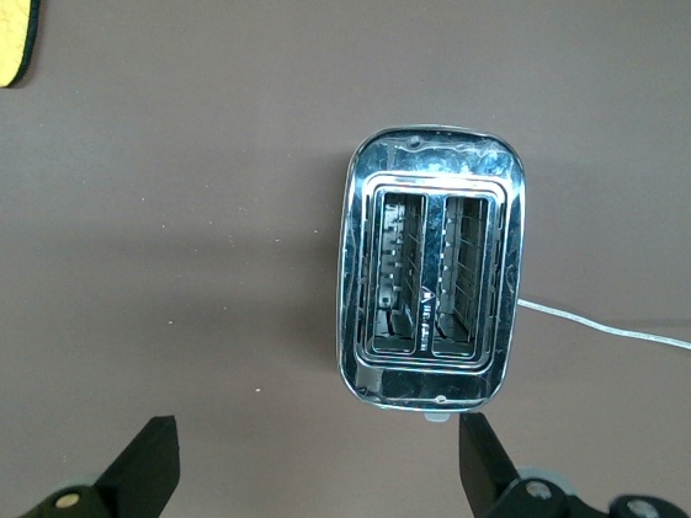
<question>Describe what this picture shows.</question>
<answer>A shiny two-slot toaster with a white cord is seen from above on a grey-brown surface, with black gripper fingers at the bottom and a yellow item with a dark edge in the top left corner.</answer>
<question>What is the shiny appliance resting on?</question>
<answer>a plain grey-brown surface</answer>
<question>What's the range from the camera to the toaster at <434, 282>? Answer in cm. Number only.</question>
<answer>41.0</answer>
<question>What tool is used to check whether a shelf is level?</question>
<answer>a spirit level</answer>
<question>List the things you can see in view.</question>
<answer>A toaster with a white cord, part of a yellow item with a dark edge, and two black gripper fingers.</answer>
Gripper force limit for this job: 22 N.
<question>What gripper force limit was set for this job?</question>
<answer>The gripper force limit is 22 N.</answer>
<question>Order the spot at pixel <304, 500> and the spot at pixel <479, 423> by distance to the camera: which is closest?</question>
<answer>spot at pixel <479, 423></answer>
